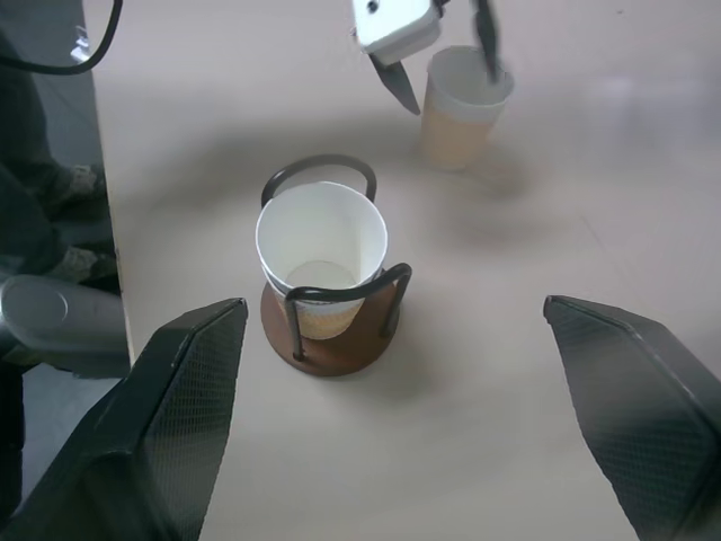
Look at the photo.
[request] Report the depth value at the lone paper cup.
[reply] 33.8 centimeters
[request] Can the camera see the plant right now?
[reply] No
